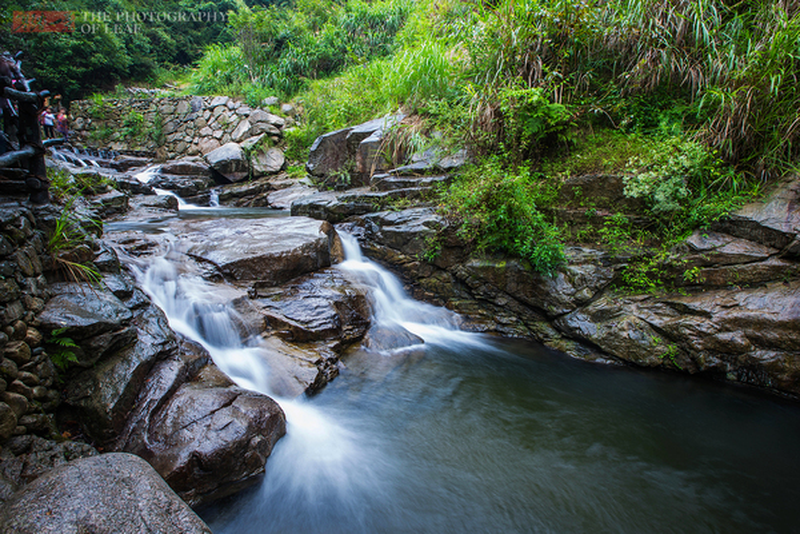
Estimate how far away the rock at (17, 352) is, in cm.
233.0
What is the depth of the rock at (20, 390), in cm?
228.9
